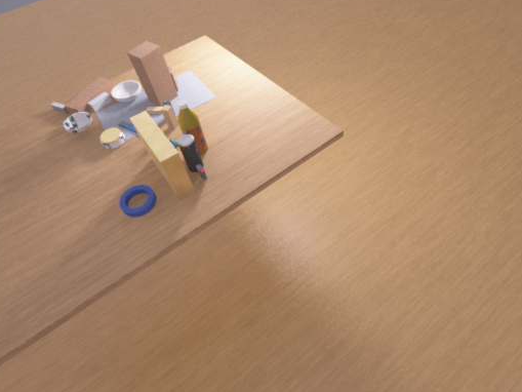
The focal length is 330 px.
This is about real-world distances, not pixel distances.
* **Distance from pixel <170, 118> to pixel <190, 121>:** 0.213 metres
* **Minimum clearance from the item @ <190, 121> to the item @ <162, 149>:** 0.068 metres
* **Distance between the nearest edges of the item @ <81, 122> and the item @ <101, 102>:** 0.041 metres
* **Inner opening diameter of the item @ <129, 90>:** 0.113 metres
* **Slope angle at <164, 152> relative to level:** 1°
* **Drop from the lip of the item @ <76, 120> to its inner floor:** 0.031 metres
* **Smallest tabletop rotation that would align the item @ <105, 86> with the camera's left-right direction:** 64°
